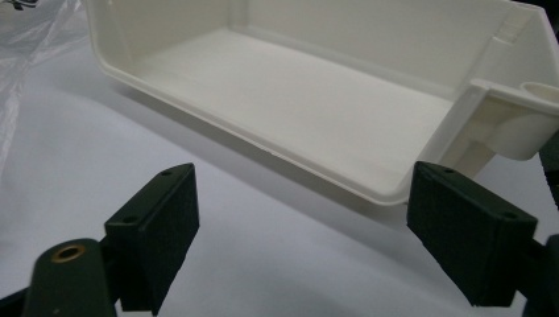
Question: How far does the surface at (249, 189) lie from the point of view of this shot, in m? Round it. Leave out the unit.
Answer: 0.17

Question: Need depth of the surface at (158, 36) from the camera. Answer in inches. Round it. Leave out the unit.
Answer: 11

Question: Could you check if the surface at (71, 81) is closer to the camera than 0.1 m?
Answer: no

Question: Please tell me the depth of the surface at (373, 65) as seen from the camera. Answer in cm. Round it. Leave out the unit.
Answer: 30

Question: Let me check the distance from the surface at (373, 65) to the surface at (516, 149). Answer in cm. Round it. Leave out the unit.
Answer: 20

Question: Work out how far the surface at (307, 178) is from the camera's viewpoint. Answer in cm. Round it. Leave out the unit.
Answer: 18

